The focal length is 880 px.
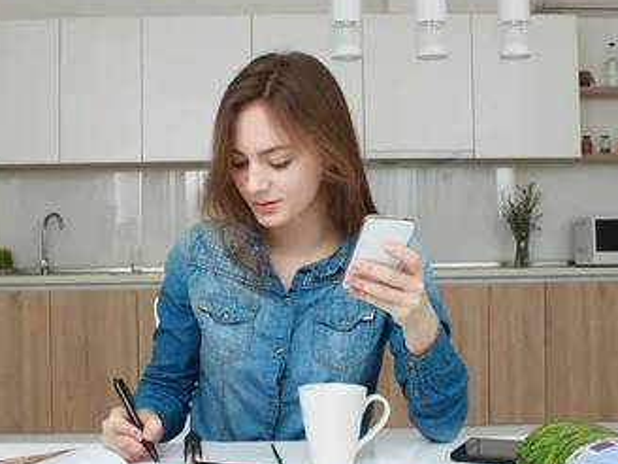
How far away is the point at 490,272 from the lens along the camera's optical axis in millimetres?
4299

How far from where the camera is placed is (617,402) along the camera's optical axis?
4381mm

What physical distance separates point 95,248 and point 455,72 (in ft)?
6.99

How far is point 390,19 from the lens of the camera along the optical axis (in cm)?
453

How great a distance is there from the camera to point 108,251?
4.77m

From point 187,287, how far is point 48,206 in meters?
3.44

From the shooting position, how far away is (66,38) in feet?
14.7

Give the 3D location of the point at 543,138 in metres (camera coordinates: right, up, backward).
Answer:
(1.21, 0.48, -4.58)

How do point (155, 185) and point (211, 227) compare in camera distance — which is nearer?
point (211, 227)

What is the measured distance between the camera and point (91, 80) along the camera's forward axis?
4474mm

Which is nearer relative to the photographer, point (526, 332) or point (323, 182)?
point (323, 182)

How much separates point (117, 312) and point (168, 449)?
119 inches

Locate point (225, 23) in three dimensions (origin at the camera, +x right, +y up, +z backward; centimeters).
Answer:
(-43, 107, -450)

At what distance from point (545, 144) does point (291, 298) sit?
3.38 m

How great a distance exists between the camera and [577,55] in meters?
4.70

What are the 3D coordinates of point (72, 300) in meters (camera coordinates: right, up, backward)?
(-1.14, -0.33, -4.21)

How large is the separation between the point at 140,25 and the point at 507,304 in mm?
2323

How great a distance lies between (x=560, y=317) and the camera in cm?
436

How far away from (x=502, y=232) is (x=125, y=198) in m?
2.08

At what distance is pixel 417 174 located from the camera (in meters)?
4.84
